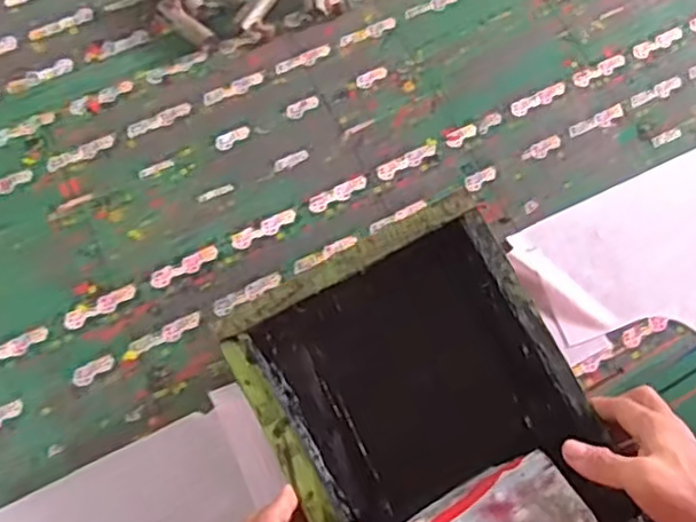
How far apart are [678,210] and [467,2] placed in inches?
12.39

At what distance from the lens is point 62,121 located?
76.5 centimetres

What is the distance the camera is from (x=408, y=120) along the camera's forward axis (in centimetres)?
73.5

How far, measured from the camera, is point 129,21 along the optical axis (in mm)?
804

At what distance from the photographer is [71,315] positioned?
690mm

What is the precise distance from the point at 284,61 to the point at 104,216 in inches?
9.07

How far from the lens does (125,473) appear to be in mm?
620

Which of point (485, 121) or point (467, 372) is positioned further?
point (485, 121)

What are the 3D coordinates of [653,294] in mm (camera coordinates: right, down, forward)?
(281, 31, 649)

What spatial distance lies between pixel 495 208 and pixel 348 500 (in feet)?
0.961

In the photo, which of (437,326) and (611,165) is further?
(611,165)

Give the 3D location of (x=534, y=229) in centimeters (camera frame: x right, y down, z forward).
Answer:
(17.6, -2.9, 67.5)

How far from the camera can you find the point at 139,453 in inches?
24.53

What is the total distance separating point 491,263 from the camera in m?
0.585

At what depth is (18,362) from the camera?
677mm

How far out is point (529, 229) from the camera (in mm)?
677

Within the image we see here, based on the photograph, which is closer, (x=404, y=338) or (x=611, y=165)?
(x=404, y=338)

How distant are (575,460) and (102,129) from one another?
1.762 feet

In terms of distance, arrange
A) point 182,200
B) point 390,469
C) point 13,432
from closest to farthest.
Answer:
point 390,469 → point 13,432 → point 182,200

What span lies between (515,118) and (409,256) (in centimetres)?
21.4

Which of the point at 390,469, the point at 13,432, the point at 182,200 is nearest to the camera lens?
the point at 390,469

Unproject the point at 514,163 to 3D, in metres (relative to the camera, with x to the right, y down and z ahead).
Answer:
(0.166, -0.096, 0.713)

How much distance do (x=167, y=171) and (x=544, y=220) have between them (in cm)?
35.8
